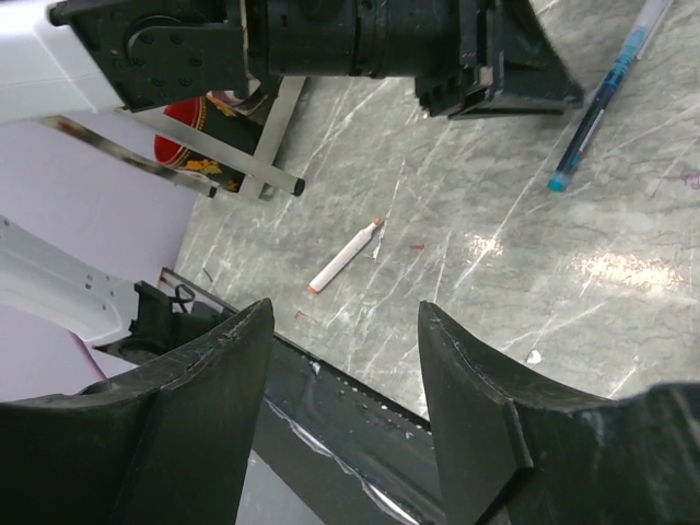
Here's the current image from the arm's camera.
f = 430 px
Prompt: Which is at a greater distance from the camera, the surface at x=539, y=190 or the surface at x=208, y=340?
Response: The surface at x=539, y=190.

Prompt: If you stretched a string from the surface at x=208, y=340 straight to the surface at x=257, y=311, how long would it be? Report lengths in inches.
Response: 1.1 inches.

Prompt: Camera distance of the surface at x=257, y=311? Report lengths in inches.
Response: 5.3 inches.

